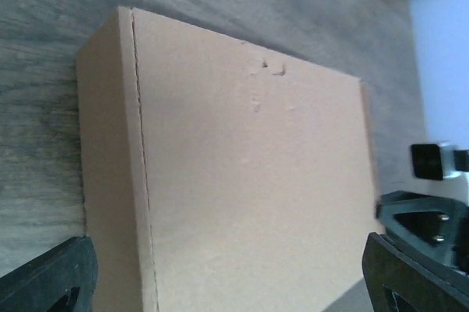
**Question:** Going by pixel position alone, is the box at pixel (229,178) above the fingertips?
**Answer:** Yes

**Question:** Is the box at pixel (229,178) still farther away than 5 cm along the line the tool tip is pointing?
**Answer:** Yes

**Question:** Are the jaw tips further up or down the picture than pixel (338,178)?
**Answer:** Down

